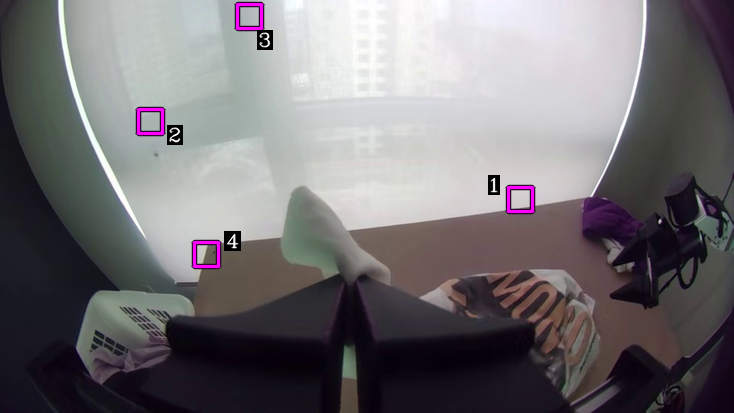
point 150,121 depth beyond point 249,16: 9.5 cm
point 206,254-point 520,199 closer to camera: Point 206,254
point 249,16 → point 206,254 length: 52.3 cm
